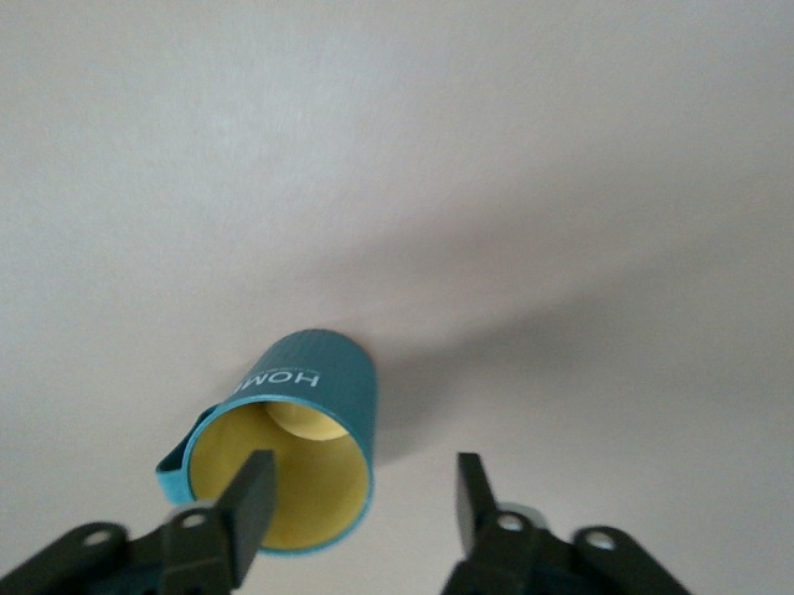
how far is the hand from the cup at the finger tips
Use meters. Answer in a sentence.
The distance separating the cup from the fingertips is 0.126 m.

